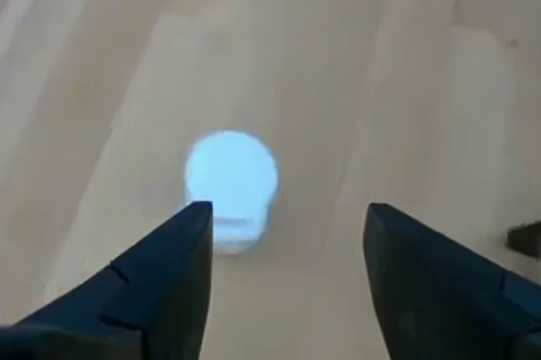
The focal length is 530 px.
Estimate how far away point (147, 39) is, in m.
0.336
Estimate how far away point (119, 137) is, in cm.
31.3
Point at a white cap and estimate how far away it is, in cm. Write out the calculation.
Location: (229, 167)
Edge pixels: (187, 192), (273, 192)
Size in pixels = 273 - 187 = 86 px
Real size ≈ 3.7 cm
Depth = focal length × real size / size in pixels = 530 × 3.7 / 86 = 22.8 cm
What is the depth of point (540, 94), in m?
0.347
